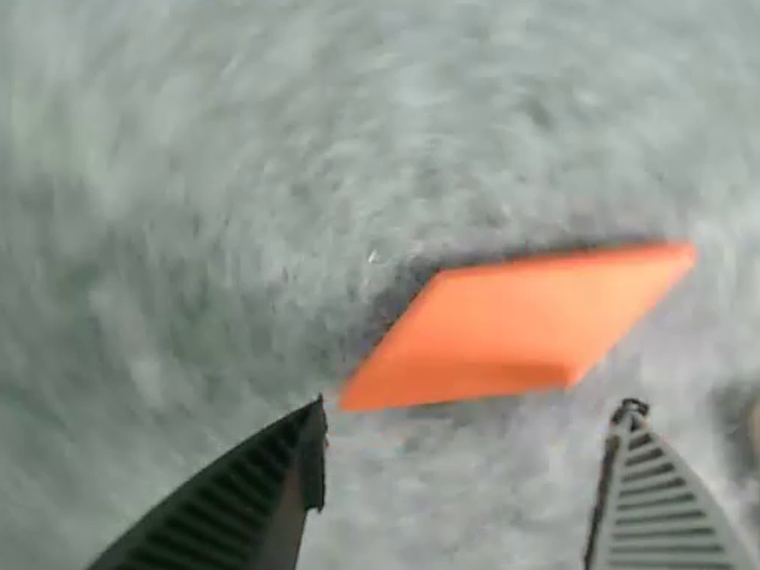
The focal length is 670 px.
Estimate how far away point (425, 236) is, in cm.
13.7
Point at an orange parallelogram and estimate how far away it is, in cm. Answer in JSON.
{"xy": [523, 342], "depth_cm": 13.0}
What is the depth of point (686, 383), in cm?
13.8
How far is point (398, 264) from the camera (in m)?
0.14
